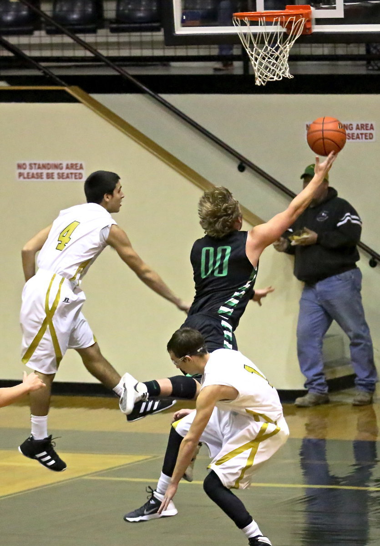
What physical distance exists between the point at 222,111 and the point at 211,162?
598 millimetres

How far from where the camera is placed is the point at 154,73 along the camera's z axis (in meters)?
21.0

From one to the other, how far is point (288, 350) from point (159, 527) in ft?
23.3

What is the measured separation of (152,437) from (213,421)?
535cm

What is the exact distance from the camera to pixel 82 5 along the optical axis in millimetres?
22506

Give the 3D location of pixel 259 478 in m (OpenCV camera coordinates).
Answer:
(0.49, 1.46, 12.53)

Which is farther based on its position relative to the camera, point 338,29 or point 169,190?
point 169,190

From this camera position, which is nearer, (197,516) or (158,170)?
(197,516)

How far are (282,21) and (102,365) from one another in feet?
11.4

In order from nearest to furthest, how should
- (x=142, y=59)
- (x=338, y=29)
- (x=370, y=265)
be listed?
(x=338, y=29) < (x=370, y=265) < (x=142, y=59)

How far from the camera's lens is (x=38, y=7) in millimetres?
22864

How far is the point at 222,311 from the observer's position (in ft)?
34.1

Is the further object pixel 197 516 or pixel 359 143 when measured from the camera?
pixel 359 143

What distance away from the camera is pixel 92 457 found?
13.9 metres

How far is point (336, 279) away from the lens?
16.8 meters

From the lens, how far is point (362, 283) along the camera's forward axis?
17948mm

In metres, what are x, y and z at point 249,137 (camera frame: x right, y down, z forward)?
(0.64, -1.45, 18.92)

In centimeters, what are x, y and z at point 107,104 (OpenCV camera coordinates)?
(-92, -188, 1963)

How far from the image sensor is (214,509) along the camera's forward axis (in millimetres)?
11149

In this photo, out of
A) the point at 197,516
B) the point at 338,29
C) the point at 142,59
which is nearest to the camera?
the point at 197,516

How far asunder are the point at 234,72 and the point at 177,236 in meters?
3.36

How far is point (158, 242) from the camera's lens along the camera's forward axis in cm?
1808

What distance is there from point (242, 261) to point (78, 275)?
1747 millimetres
